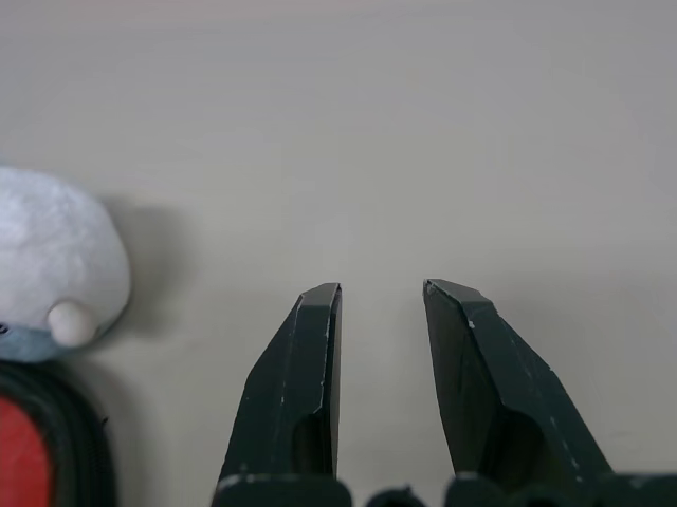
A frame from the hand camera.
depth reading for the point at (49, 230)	6 inches
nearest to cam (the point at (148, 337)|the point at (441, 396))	the point at (441, 396)
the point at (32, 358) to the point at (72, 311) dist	1 inch
